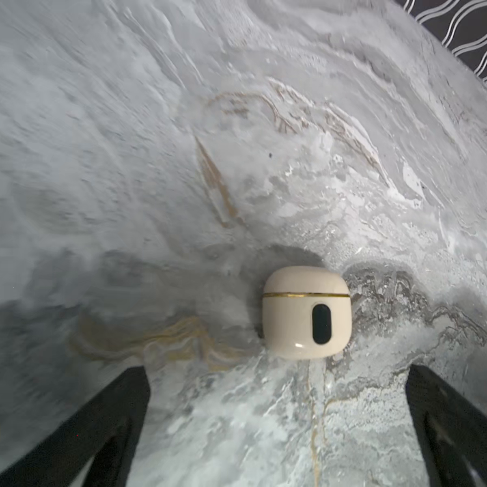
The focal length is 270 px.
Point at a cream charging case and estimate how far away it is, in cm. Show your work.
Location: (306, 300)
Endpoints: (262, 312), (351, 312)
Apparent size = 351 − 262 = 89 px
Real size ≈ 5.1 cm
Depth = focal length × real size ÷ apparent size = 270 × 5.1 ÷ 89 = 15.5 cm
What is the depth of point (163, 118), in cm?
15.2
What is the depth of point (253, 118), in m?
0.182
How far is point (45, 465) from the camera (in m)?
0.058
